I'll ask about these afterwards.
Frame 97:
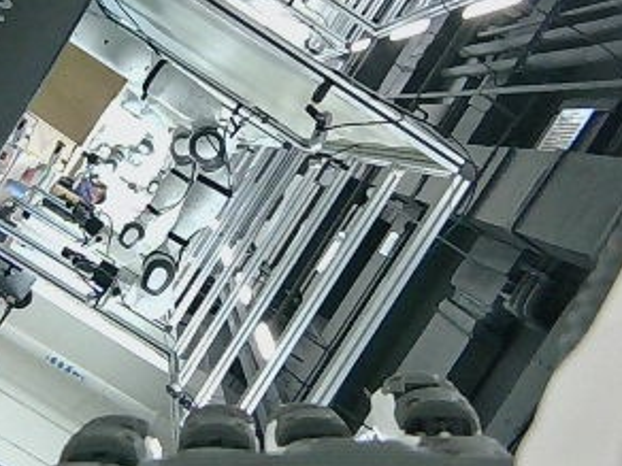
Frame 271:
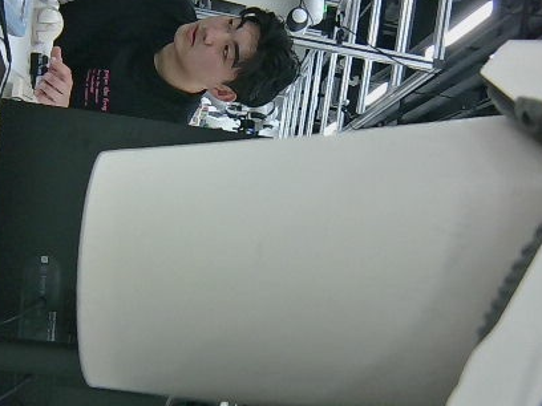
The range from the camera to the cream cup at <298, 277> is 12 cm.
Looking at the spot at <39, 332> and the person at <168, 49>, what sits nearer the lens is the spot at <39, 332>.
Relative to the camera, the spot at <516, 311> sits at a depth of 9 cm.
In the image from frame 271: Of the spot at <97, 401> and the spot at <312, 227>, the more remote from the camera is the spot at <97, 401>.
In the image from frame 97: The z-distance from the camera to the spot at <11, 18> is 63 cm.
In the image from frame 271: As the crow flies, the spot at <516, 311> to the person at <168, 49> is 137 cm.
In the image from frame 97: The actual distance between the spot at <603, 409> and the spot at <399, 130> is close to 214 cm.
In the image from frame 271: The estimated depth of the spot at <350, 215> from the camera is 12 cm.
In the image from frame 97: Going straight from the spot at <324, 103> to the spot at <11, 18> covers 176 cm.
